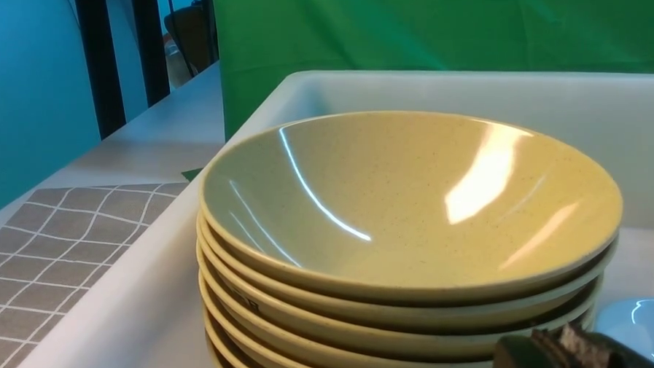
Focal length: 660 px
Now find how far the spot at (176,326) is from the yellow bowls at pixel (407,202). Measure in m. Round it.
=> A string stretched from the yellow bowls at pixel (407,202) to the spot at (176,326) would measure 0.18 m.
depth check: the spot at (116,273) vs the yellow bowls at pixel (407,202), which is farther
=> Of the spot at (116,273) and the yellow bowls at pixel (407,202), the more distant from the viewpoint is the yellow bowls at pixel (407,202).
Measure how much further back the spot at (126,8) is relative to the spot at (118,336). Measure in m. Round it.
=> The camera's distance to the spot at (126,8) is greater than its distance to the spot at (118,336) by 1.20 m.
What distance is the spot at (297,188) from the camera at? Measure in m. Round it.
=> From where the picture was taken, the spot at (297,188) is about 0.45 m away.
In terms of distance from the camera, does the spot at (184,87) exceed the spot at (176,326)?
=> yes
